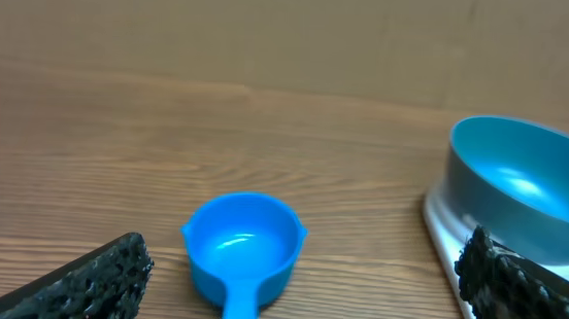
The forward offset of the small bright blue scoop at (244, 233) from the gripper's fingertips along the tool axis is 6.2 inches.
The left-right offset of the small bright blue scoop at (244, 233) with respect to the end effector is 2.3 inches left.
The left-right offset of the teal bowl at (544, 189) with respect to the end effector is 9.9 inches right.
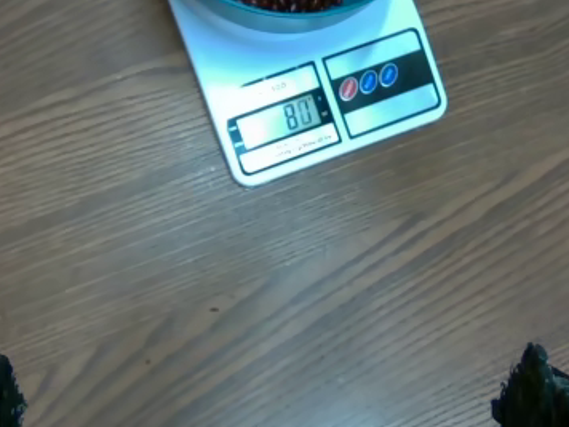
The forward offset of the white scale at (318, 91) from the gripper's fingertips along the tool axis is 10.4 inches.
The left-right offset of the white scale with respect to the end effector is 1.2 inches right.
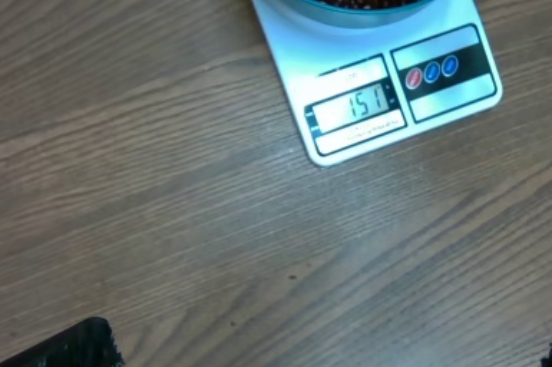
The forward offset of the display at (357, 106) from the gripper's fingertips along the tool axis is 10.0 inches.
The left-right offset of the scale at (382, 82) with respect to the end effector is 1.1 inches right.
